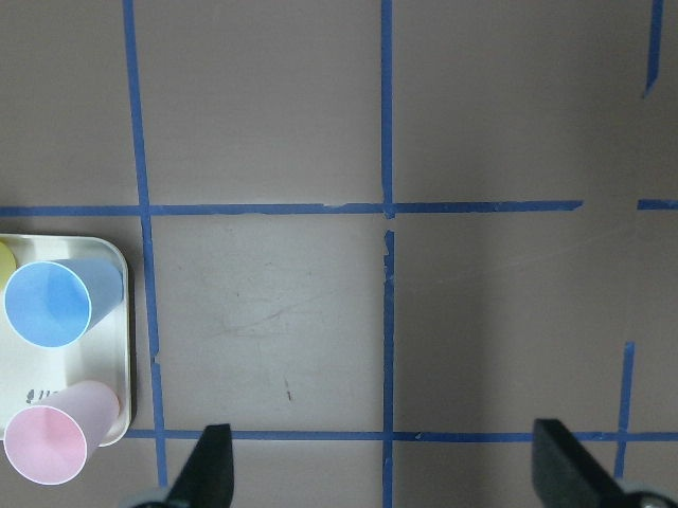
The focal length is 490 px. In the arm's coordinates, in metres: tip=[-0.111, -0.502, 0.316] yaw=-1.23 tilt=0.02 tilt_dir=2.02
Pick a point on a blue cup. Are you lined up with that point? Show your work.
Blue cup: pixel (55, 298)
Spot straight below the gripper: (363, 275)
Offset right in the picture ~ -0.296 m
Offset up in the picture ~ -0.013 m
Picture right, in the arm's axes = (cos(yaw), sin(yaw)) = (cos(-1.23), sin(-1.23)) = (0.334, -0.942)
Picture up, in the arm's axes = (-sin(yaw), cos(yaw)) = (0.942, 0.334)
Move = offset right * picture right + offset up * picture up = -0.296 * (0.334, -0.942) + (-0.013) * (0.942, 0.334) = (-0.111, 0.274) m
Goal = tip + move = (-0.111, -0.502) + (-0.111, 0.274) = (-0.222, -0.228) m
Distance to move = sqrt((-0.111)**2 + 0.274**2) = 0.296 m
Lined up (within 0.02 m)? 0.296 >= 0.02, so no
